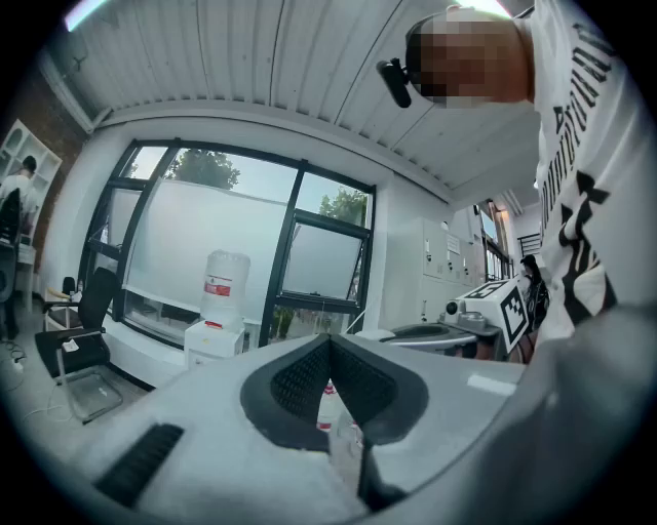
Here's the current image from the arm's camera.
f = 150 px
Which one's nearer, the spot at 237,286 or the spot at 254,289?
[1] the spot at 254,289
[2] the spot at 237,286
[2]
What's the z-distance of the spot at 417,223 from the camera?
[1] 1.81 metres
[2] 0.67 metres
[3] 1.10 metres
[3]
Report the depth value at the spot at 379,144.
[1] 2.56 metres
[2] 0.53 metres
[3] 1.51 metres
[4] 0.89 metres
[3]
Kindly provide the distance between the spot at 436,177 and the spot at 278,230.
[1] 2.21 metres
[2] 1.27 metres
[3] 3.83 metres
[1]
